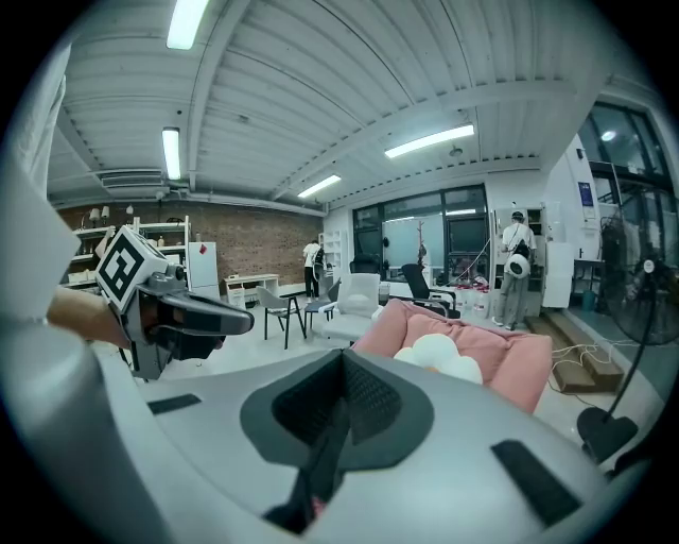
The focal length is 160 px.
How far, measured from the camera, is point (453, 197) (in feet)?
10.031

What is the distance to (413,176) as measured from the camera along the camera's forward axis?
325.1cm

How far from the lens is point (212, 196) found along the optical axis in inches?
108.17

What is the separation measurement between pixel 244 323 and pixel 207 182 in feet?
14.216

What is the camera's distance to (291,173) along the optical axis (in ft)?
10.041

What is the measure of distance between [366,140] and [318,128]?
708 mm

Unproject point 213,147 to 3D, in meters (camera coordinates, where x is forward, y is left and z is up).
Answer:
(1.729, 2.026, 1.964)

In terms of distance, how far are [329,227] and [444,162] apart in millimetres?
3769

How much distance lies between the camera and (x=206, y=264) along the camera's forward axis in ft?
8.544

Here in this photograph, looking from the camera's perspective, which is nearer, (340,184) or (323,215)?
(340,184)

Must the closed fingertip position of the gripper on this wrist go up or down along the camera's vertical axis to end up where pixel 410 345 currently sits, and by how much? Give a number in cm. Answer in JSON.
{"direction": "down", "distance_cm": 24.2}

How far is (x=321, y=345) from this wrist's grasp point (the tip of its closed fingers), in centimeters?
209.7

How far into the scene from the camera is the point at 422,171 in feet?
9.969

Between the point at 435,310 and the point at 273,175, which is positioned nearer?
the point at 435,310

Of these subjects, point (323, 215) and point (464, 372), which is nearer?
point (464, 372)

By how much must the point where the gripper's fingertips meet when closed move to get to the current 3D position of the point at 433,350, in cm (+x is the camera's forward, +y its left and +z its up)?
(34.3, -30.2, -20.1)

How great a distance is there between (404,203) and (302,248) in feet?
10.687

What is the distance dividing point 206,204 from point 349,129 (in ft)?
11.453

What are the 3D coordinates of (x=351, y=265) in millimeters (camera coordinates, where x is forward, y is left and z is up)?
(2977, -175, 124)

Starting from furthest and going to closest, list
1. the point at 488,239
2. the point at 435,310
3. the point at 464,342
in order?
1. the point at 488,239
2. the point at 435,310
3. the point at 464,342

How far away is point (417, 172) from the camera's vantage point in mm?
3092

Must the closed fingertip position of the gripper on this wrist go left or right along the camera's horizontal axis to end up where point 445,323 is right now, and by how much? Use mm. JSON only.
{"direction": "right", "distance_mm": 389}

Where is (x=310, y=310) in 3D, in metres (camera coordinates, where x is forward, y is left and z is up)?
(2.110, 0.433, -0.528)

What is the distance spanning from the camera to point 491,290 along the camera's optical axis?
220.7 centimetres

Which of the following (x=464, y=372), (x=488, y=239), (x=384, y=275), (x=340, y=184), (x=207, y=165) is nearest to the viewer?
(x=464, y=372)

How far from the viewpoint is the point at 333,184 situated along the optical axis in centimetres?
377.1

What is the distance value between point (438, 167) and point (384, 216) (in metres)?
1.894
